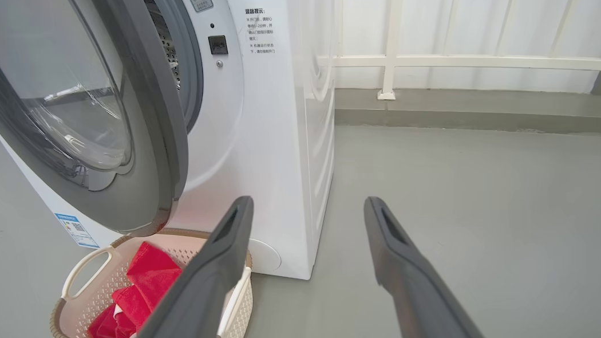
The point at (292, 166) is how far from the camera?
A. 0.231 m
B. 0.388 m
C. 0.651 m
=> B. 0.388 m
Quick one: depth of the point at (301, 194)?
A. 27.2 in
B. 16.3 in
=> B. 16.3 in
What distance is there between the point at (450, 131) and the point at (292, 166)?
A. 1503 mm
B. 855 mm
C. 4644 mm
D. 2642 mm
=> B. 855 mm
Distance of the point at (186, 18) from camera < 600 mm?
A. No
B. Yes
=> B. Yes
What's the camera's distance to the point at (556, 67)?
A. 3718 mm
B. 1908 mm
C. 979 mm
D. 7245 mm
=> C. 979 mm
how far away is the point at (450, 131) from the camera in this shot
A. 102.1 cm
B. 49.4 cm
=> A. 102.1 cm
